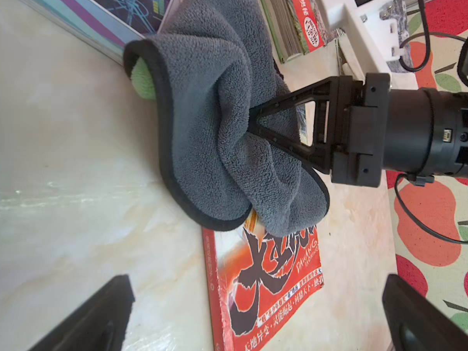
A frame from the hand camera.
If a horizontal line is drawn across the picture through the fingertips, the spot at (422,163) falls above it.
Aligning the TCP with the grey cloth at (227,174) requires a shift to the left.
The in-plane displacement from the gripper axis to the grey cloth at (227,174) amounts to 2.3 centimetres left and 2.4 centimetres down.
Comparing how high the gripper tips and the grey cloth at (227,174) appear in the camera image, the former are lower.
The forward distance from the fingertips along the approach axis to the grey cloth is 10.2 centimetres.
